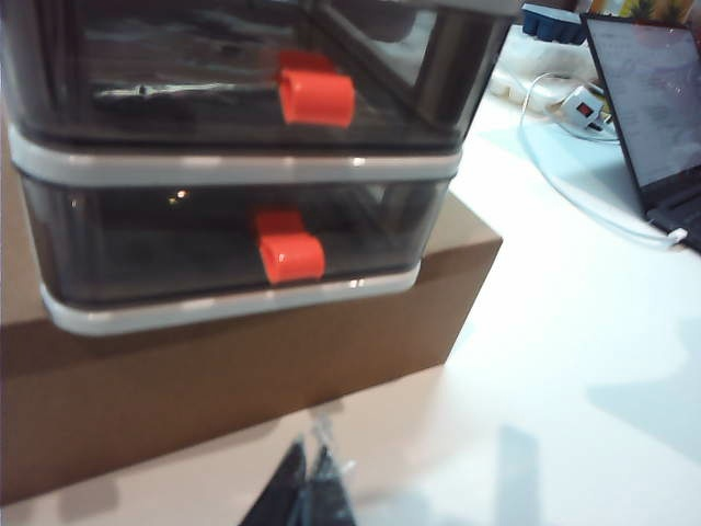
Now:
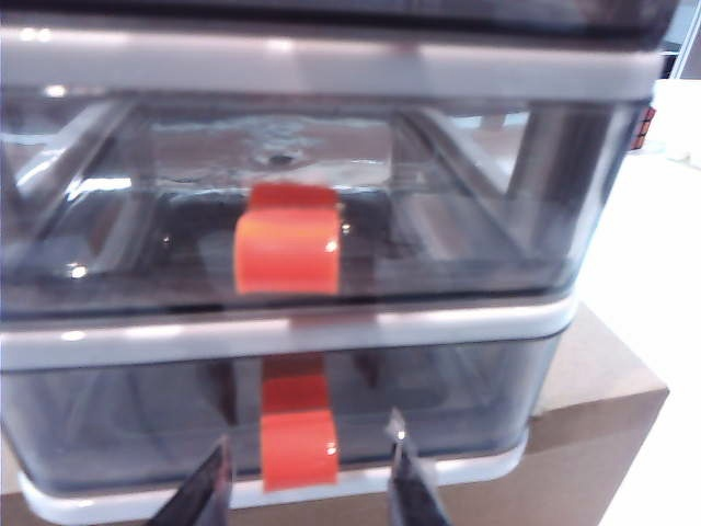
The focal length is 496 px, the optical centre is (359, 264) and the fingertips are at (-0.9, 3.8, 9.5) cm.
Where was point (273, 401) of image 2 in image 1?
[266, 227]
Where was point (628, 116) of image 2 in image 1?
[501, 28]
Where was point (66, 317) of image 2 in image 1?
[136, 145]
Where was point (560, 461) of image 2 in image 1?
[435, 290]
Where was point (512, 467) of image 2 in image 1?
[411, 285]
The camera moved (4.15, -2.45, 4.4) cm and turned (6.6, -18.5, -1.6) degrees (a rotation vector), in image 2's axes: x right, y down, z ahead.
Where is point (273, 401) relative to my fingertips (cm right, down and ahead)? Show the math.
Same point in image 1: (266, 227)
Lens distortion: small
With the camera's turn undone = (266, 227) rotated by (-6.6, 18.5, 1.6) degrees = (428, 284)
Parallax in x = 428 - 273 = 155 px
Pixels from centre = 428 - 359 = 69 px
Depth = (focal length * move right - pixels from centre * move ahead) / parallax = (496 * 4.15 - 69 * 4.4) / 155 = (2058.4 - 303.6) / 155 = 1754.8 / 155 = 11.3 cm
Right of the camera = (x - centre x) * depth / focal length = (273 - 359) * 11.3 / 496 = -2.0 cm
Down from the camera = (y - centre y) * depth / focal length = (401 - 264) * 11.3 / 496 = 3.1 cm
Offset = (right, down, depth) - fingertips = (-2.0, 3.1, 11.3) - (-0.9, 3.8, 9.5) = (-1.1, -0.7, 1.8) cm
Between the fingers? no
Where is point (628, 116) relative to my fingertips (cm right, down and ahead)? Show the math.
Same point in image 1: (501, 28)
Lens distortion: small
With the camera's turn undone = (501, 28) rotated by (-6.6, 18.5, 1.6) degrees = (693, 70)
Parallax in x = 693 - 628 = 65 px
Pixels from centre = 693 - 359 = 334 px
Depth = (focal length * move right - pixels from centre * move ahead) / parallax = (496 * 4.15 - 334 * 4.4) / 65 = (2058.4 - 1469.6) / 65 = 588.8 / 65 = 9.1 cm
Right of the camera = (x - centre x) * depth / focal length = (628 - 359) * 9.1 / 496 = 4.9 cm
Down from the camera = (y - centre y) * depth / focal length = (116 - 264) * 9.1 / 496 = -2.7 cm
Offset = (right, down, depth) - fingertips = (4.9, -2.7, 9.1) - (-0.9, 3.8, 9.5) = (5.8, -6.5, -0.4) cm
Between the fingers? no
